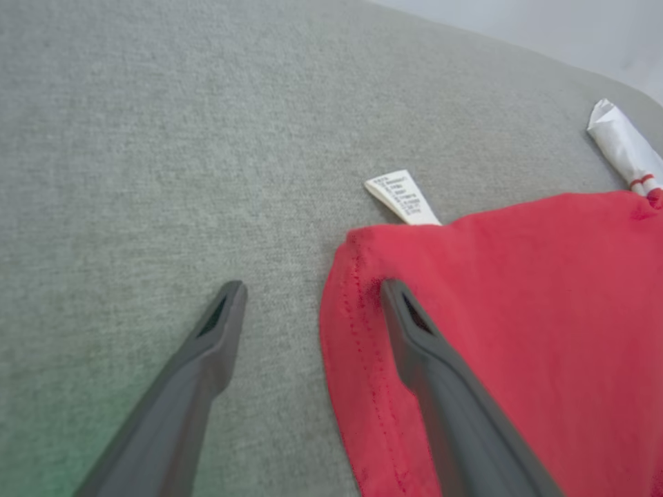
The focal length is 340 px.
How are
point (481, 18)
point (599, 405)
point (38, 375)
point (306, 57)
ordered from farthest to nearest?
point (481, 18) > point (306, 57) > point (599, 405) > point (38, 375)

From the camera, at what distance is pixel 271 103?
146 millimetres

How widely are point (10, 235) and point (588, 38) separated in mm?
951

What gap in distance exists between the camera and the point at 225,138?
0.127 metres

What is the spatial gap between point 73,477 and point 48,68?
135 mm

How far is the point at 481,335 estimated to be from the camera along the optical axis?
0.426ft

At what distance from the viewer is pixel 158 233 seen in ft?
0.329

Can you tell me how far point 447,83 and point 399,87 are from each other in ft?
0.136

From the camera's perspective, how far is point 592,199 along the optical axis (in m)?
0.201

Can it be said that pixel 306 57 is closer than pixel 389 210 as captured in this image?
No

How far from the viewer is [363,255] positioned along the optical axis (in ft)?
0.381

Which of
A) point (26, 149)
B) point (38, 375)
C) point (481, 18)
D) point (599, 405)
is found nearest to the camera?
point (38, 375)

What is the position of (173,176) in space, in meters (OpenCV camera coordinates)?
(-0.054, -0.025, 0.111)

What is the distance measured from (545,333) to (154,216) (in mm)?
154

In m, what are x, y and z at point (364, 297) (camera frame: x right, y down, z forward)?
(0.011, 0.016, 0.112)

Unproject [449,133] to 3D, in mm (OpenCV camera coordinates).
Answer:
(63, -62, 186)

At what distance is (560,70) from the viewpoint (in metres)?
0.303

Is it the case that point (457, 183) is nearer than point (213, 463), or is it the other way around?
point (213, 463)

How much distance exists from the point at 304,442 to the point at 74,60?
15.8cm

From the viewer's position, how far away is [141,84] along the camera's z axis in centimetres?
12.5

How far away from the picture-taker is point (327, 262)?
11.9 centimetres

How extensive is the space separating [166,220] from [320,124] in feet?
0.269

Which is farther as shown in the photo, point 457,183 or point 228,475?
point 457,183
